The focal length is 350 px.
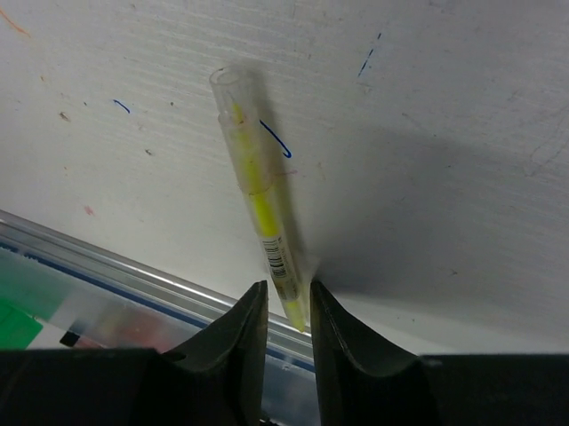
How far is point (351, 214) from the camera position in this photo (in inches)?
4.04

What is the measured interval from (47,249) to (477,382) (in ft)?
0.99

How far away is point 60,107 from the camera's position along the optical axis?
0.11m

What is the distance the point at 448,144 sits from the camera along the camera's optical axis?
7.3 centimetres

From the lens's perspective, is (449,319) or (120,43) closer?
(120,43)

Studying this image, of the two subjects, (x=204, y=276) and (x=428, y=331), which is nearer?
(x=428, y=331)

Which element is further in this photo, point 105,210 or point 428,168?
point 105,210

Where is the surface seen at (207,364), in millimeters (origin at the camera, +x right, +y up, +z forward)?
(-15, -27, 64)

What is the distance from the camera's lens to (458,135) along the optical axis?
0.07 m

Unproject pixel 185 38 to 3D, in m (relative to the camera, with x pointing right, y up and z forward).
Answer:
(-0.023, 0.040, 0.076)

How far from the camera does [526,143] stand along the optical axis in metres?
0.07

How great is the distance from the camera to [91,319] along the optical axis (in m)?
0.45

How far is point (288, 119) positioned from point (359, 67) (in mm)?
22

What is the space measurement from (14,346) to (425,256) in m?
0.84

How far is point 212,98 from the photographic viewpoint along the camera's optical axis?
87mm

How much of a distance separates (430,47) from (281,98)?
33 mm

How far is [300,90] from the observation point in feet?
0.25

